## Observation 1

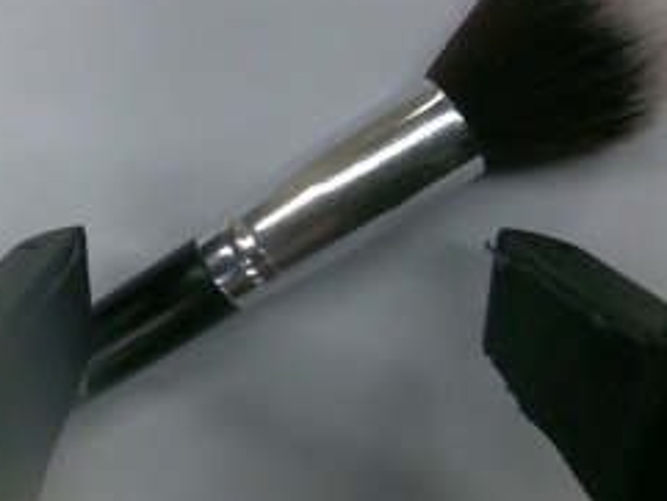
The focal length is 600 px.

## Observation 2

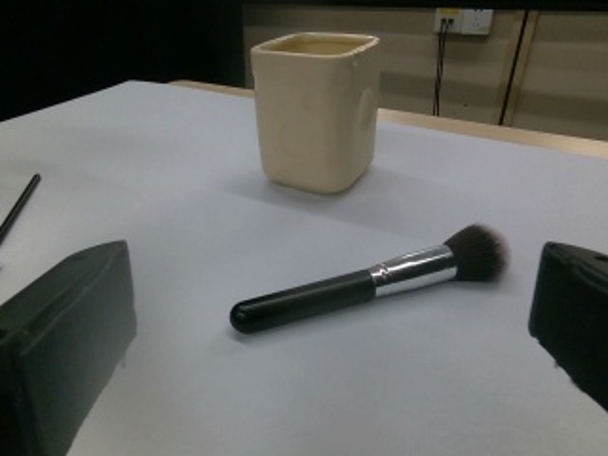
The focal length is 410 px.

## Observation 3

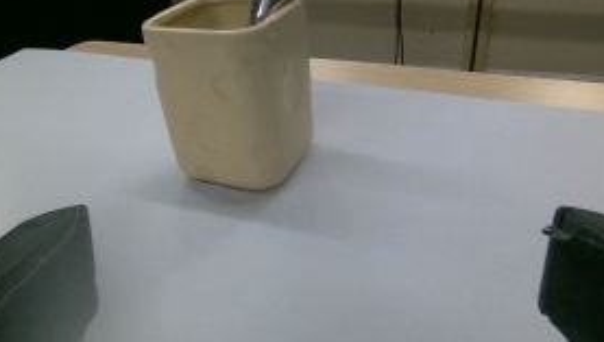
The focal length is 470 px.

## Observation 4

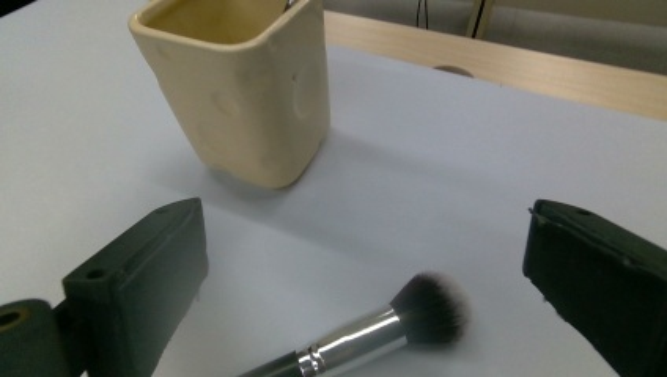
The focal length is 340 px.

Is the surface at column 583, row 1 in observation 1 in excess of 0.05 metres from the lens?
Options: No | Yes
Yes
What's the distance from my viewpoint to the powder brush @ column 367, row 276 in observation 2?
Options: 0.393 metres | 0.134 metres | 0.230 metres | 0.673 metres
0.230 metres
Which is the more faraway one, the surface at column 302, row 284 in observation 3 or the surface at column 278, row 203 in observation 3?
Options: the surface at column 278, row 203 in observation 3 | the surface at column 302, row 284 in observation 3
the surface at column 278, row 203 in observation 3
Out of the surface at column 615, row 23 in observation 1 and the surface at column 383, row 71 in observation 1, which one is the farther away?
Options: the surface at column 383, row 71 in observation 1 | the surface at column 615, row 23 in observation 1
the surface at column 383, row 71 in observation 1
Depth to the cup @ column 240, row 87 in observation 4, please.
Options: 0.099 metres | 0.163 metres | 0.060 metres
0.163 metres
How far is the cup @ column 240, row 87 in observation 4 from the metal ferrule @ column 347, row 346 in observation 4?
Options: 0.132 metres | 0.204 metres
0.132 metres
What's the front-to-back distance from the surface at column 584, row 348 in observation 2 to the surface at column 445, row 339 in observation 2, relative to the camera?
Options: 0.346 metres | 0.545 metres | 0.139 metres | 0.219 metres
0.139 metres
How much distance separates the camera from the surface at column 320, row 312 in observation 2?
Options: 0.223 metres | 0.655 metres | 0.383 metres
0.223 metres
